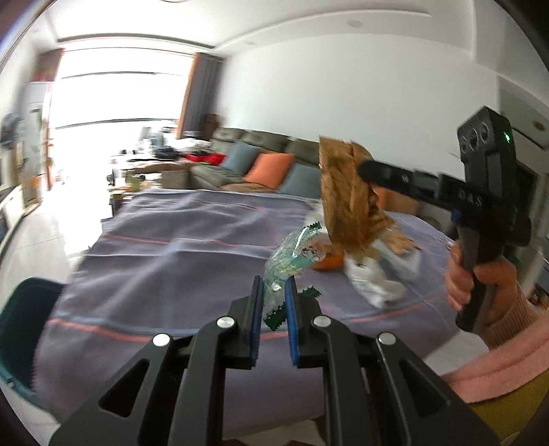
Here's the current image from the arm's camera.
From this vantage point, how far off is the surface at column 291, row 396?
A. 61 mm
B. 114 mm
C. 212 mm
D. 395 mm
B

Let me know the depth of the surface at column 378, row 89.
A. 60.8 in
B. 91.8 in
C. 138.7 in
A

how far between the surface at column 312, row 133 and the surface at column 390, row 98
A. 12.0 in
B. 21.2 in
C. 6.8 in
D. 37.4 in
D

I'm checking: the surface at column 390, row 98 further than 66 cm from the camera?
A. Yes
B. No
A

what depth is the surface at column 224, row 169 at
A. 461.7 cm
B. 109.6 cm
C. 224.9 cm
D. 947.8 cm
C

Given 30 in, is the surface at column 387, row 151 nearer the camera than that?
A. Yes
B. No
B

